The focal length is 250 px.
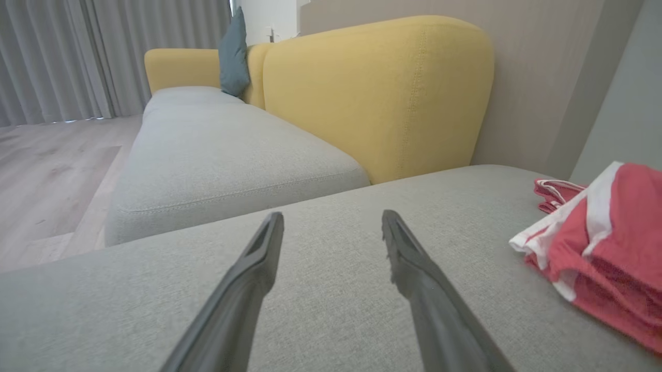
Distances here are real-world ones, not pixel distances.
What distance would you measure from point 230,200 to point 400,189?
12.34 inches

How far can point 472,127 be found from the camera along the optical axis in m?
0.671

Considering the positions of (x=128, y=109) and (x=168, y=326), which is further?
(x=128, y=109)

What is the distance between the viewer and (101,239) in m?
0.855

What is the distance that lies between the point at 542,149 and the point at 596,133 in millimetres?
251

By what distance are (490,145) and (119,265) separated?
2.758 feet

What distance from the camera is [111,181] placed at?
1.281 metres

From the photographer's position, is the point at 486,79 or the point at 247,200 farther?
the point at 486,79

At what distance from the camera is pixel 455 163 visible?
705 mm

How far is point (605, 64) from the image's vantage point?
555 mm

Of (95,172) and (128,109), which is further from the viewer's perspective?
(128,109)

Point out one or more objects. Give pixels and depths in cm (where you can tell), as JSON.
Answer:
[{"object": "garment", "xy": [605, 243]}, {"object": "teal pillow", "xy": [235, 51], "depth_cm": 151.6}, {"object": "yellow backrest", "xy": [377, 92], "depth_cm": 61.8}]

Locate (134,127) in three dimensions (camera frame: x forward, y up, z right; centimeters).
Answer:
(233.0, 65.9, -185.6)

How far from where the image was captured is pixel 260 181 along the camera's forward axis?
52.0 centimetres

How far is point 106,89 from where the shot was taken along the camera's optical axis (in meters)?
2.626

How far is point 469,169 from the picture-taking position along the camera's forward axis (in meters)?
0.567

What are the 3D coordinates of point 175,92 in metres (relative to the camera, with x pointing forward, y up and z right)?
(1.781, 0.757, -1.117)

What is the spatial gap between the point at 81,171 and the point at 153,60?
1270mm
